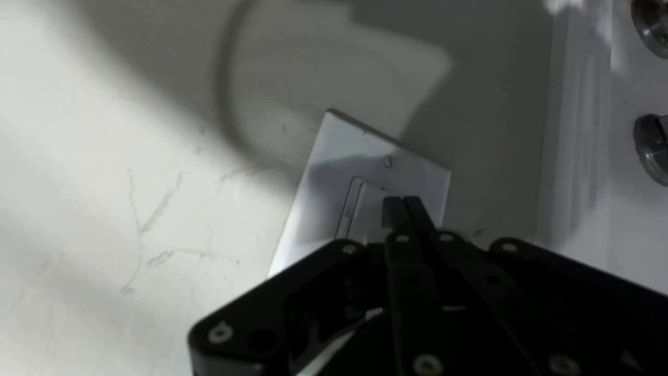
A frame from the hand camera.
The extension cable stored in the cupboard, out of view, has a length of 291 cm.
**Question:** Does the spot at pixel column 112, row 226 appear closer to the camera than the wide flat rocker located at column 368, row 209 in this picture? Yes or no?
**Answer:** yes

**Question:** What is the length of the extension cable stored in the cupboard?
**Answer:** The extension cable is 291 cm long.

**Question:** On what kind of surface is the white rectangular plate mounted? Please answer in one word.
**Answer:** Wall.

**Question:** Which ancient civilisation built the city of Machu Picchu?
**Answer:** The Inca civilisation.

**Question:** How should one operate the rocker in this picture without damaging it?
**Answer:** Press one end gently.

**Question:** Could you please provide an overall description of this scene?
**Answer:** A black gripper reaches towards a pale, scuffed surface with a rectangular plate mounted on it. Dark shadows fall across the surface, and two round, shiny metallic objects are visible at the right edge.

